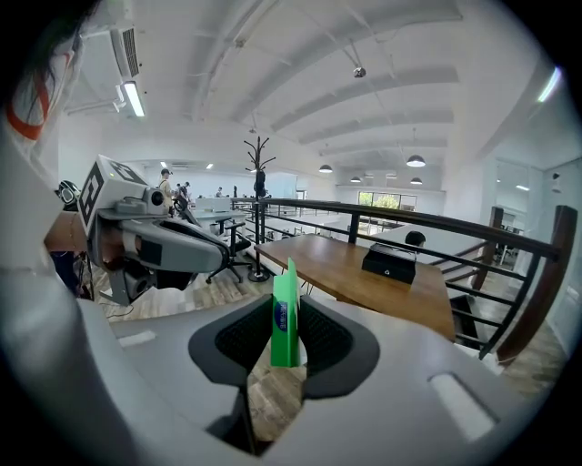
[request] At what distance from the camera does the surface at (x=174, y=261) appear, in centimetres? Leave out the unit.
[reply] 9.8
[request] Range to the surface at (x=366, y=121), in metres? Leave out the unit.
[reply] 3.253
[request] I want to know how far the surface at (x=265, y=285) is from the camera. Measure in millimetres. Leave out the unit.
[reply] 1668
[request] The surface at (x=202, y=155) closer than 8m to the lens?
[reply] Yep
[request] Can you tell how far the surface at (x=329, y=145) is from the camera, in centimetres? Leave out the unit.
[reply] 500.9
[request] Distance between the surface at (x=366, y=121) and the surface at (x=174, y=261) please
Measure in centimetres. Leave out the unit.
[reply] 522.7
